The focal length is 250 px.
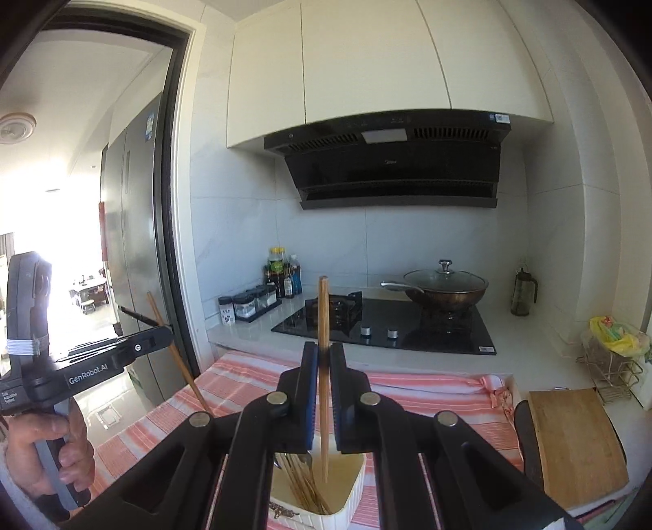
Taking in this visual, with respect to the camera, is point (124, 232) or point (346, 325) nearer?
point (346, 325)

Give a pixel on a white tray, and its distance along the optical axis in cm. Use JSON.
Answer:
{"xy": [355, 495], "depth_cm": 23.3}

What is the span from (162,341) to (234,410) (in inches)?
17.57

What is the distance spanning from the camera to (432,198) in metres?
0.915

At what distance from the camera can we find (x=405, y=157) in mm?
833

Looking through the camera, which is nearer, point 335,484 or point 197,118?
point 335,484

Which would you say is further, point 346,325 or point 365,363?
point 346,325

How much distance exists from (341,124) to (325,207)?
452 millimetres

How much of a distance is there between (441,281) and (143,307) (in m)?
1.303

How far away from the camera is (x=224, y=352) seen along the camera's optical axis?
89.4 cm

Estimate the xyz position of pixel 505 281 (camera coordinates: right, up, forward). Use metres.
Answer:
(0.834, 0.004, 0.917)

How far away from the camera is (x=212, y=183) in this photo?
2.840 feet

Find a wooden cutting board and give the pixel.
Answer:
(579, 440)

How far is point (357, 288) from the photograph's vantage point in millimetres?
1217

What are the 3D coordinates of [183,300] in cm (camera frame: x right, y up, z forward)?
(-49.7, -6.6, 80.5)

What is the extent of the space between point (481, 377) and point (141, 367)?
71.18 inches

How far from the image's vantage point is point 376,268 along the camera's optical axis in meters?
1.174

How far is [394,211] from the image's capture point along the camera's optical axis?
108.0cm

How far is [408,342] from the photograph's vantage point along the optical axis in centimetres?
71.7
